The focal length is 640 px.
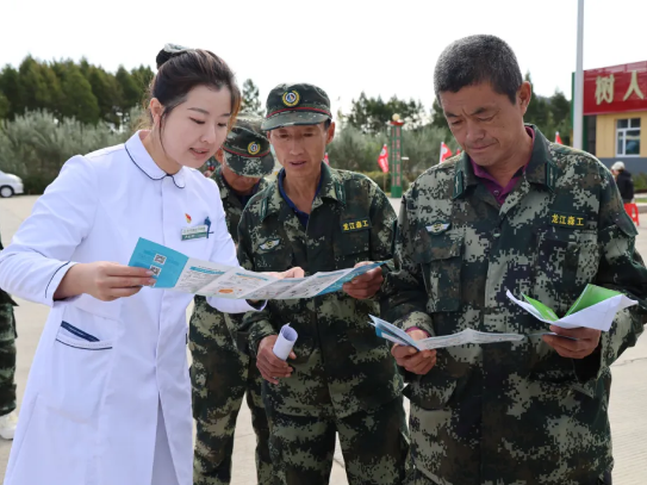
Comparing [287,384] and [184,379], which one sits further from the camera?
[287,384]

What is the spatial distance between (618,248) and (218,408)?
78.8 inches

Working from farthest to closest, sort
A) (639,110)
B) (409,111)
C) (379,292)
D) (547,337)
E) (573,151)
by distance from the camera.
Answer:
(409,111), (639,110), (379,292), (573,151), (547,337)

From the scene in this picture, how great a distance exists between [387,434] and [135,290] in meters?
1.32

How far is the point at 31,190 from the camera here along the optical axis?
98.0 ft

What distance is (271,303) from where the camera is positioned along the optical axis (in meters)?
2.51

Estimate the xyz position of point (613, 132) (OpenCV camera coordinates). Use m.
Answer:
(13.61, -5.15, 30.42)

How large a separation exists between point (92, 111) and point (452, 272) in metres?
47.3

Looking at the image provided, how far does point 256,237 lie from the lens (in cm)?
254

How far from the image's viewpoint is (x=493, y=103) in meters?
1.78

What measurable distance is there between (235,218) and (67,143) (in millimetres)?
30952

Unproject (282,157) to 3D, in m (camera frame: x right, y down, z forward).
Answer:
(-0.16, -0.33, 2.51)

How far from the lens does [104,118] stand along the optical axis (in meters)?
48.1

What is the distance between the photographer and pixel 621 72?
1130 inches

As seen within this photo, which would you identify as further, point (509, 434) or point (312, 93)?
point (312, 93)

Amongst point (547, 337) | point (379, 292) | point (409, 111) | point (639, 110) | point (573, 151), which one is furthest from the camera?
point (409, 111)

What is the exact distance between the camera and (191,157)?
71.7 inches

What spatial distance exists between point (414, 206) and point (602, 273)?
22.4 inches

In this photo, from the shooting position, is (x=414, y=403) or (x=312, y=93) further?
(x=312, y=93)

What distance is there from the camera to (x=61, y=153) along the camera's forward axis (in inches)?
1243

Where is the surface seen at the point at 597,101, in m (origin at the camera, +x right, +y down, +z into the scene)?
(12.86, -6.60, 30.36)

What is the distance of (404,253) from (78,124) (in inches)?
1330

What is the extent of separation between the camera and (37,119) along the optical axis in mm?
32030
